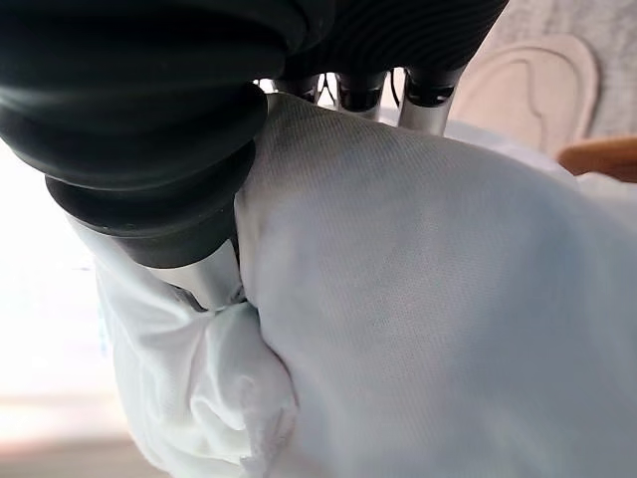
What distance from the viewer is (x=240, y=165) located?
62mm

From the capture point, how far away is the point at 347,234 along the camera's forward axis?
6.9 centimetres

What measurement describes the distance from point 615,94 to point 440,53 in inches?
30.79

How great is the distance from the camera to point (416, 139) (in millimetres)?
73

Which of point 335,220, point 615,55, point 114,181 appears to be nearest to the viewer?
point 114,181

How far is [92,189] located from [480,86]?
3.498 feet

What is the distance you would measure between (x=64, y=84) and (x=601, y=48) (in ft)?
2.972

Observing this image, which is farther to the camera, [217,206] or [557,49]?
[557,49]

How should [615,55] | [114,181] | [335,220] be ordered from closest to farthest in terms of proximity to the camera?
[114,181] < [335,220] < [615,55]

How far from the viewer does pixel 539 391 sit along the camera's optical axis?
7.8 centimetres

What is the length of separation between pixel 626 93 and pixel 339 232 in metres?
0.806

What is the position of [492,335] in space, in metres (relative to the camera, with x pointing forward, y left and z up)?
(0.070, -0.042, -0.018)

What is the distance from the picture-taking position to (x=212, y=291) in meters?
0.077

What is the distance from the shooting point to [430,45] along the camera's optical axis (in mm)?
68

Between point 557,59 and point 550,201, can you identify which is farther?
point 557,59

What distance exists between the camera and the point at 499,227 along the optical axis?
0.071 metres

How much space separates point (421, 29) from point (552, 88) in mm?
869

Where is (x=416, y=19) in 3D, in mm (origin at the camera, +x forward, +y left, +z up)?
(61, -22, 46)

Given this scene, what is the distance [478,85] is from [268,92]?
1.028 m

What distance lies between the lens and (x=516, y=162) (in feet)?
0.242

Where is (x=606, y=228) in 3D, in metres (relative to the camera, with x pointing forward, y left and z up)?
(0.070, -0.067, 0.005)

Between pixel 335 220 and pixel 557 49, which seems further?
pixel 557 49

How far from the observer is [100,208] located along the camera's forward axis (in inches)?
2.21
